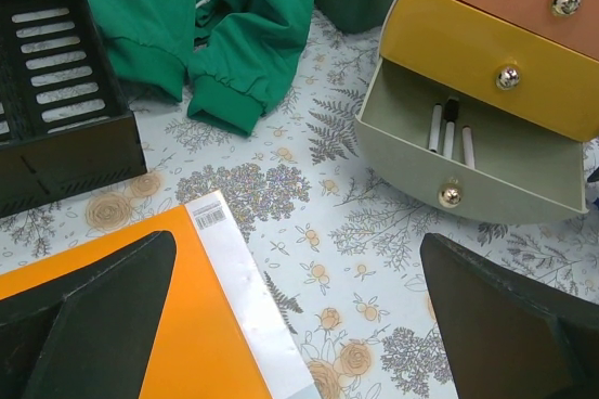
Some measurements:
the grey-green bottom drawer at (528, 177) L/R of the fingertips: Right.
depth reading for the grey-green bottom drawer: 43.3 centimetres.
